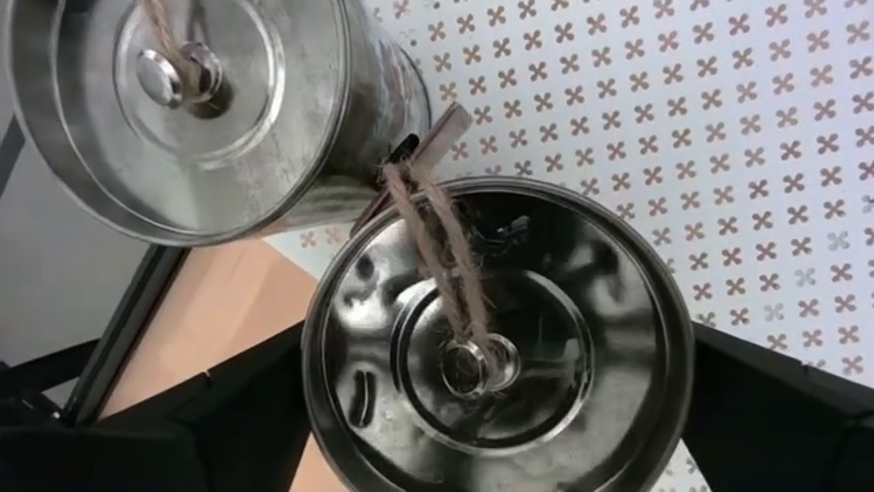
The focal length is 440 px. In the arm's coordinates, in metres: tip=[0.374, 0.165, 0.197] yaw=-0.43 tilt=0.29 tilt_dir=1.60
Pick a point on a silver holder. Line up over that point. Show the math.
Silver holder: pixel (495, 340)
Where the gripper would land: (481, 327)
Offset right in the image ≈ 0.004 m
Offset up in the image ≈ 0.006 m (measured parallel to the ground, though from here the point appears below the landing spot)
Image right, in the arm's axes = (cos(yaw), sin(yaw)) = (cos(-0.43), sin(-0.43)) = (0.909, -0.417)
Image up, in the arm's axes = (-sin(yaw), cos(yaw)) = (0.417, 0.909)
Move = offset right × image right + offset up × image up = 0.004 × (0.909, -0.417) + 0.006 × (0.417, 0.909) = (0.006, 0.004) m
Target = tip + move = (0.374, 0.165) + (0.006, 0.004) = (0.380, 0.169) m
Length of the move = √(0.006² + 0.004²) = 0.007 m
Lined up before the move (within 0.02 m)? 0.007 < 0.02, so yes
